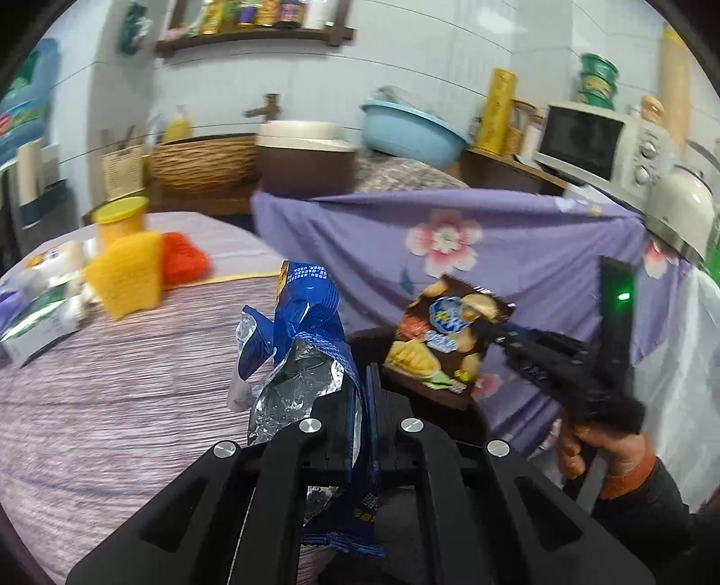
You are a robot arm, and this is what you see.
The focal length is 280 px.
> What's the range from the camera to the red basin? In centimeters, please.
No red basin in view.
> Give a pixel on a crumpled blue foil wrapper, and its distance along the optical axis in centimeters.
(311, 355), 11.1 cm
> At which pixel can you see a blue basin, and how far away, in centimeters?
(412, 131), 60.9 cm
> How far away does the spot at pixel (276, 159) sit from the point where this was shot? In centimeters, please.
52.6 cm.
